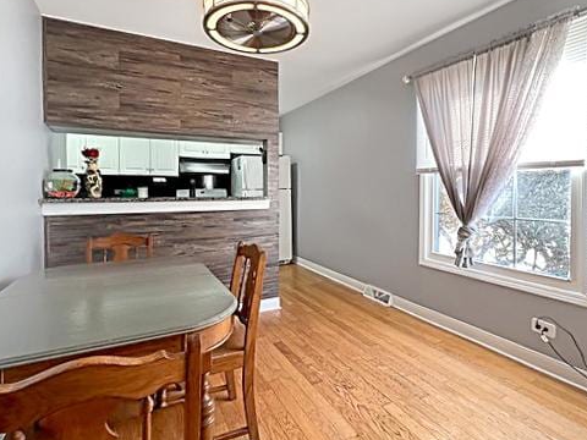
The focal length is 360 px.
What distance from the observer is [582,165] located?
203 centimetres

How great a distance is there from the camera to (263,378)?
225 cm

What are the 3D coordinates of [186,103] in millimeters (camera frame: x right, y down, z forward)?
(-931, -1021, 3129)

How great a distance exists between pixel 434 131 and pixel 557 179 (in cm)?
94

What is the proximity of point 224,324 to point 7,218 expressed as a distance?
1450mm

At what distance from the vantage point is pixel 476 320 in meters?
2.70

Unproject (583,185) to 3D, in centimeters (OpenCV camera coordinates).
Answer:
(169, -20, 203)

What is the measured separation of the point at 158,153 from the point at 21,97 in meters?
2.03

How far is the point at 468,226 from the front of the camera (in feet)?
8.50

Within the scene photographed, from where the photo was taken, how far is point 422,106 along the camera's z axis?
9.76ft

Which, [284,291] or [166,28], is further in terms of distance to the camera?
[284,291]

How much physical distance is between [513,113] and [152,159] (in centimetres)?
361

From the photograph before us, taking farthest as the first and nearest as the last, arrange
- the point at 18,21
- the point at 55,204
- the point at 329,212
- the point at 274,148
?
the point at 329,212
the point at 274,148
the point at 55,204
the point at 18,21

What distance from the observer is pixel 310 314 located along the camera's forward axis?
340 cm

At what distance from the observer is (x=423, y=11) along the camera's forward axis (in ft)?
8.40

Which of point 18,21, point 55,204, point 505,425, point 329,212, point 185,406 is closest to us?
point 185,406

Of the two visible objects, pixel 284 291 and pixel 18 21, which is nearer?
pixel 18 21

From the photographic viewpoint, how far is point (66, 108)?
9.05 feet

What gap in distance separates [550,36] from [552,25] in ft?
0.21

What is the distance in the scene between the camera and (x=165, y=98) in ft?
10.0

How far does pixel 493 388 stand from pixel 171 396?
74.3 inches

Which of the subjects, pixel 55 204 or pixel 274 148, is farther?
pixel 274 148

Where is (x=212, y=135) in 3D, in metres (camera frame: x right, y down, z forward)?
(-0.74, -0.78, 3.27)
